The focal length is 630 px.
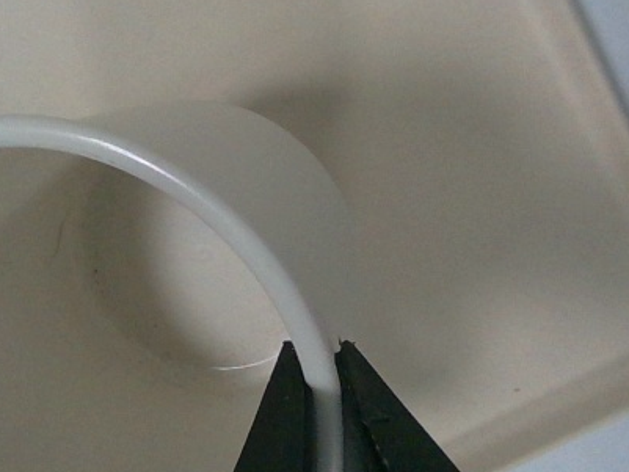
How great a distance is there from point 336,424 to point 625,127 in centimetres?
17.2

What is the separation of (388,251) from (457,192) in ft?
0.102

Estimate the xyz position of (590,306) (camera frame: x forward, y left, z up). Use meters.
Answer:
(0.231, -0.096, -0.025)

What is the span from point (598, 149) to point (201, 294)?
141 mm

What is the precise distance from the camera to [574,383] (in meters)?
0.237

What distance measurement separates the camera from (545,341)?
9.18 inches

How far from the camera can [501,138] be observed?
21.9 centimetres

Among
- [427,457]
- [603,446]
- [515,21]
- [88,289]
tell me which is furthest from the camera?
[603,446]

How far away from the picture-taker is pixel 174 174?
3.15 inches

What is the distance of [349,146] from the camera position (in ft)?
0.711

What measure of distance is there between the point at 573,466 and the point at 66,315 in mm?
191

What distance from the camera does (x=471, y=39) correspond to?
0.699 ft

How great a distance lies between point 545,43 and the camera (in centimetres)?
21.4

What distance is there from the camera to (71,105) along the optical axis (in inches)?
8.15

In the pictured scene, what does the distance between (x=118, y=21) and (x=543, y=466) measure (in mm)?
223

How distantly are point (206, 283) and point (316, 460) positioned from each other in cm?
11.8

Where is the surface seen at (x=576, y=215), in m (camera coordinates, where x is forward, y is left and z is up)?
(0.225, -0.089, 0.007)

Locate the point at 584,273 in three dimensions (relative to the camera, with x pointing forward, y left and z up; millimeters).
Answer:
(229, -93, -13)

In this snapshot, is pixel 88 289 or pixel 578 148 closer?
pixel 88 289

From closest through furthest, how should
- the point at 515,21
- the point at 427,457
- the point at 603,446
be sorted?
the point at 427,457 < the point at 515,21 < the point at 603,446

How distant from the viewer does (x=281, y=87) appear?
0.212 meters

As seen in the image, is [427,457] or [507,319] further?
[507,319]
